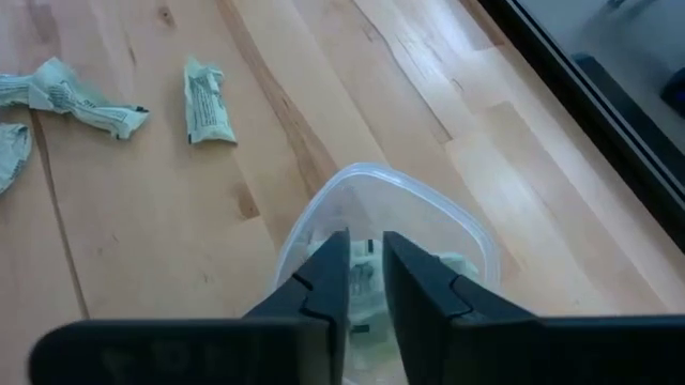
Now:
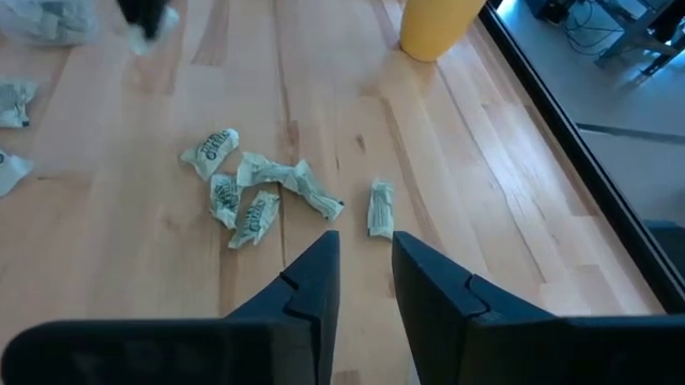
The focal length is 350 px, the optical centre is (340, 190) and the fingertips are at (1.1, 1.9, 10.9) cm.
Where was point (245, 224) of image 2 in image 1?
out of view
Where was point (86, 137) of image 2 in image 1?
out of view
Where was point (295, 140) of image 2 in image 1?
[51, 35]
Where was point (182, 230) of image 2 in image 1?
out of view
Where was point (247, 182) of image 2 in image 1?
out of view
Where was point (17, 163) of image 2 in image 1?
out of view
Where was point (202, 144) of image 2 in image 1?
out of view
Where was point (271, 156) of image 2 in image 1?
[8, 65]
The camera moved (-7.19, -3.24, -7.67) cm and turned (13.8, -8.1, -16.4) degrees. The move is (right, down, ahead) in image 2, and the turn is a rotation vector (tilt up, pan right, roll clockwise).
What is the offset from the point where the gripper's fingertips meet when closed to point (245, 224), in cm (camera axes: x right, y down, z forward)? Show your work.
Same point in image 1: out of view, so can't triangulate
Estimated depth ≈ 24.9 cm
Right of the camera = (x - centre x) * depth / focal length = (245 - 340) * 24.9 / 350 = -6.8 cm
Down from the camera = (y - centre y) * depth / focal length = (224 - 190) * 24.9 / 350 = 2.4 cm
From the fingertips = (right, down, depth) - fingertips = (-6.8, 2.4, 24.9) - (1.1, 1.9, 10.9) = (-7.9, 0.5, 14.0) cm
Between the fingers? no
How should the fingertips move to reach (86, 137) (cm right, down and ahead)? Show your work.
Same point in image 1: out of view, so can't triangulate
Estimated depth ≈ 26.2 cm
Right of the camera ≈ -19.3 cm
Down from the camera ≈ -4.0 cm
From the fingertips = (right, down, depth) - fingertips = (-19.3, -4.0, 26.2) - (1.1, 1.9, 10.9) = (-20.4, -5.9, 15.3) cm
Between the fingers? no
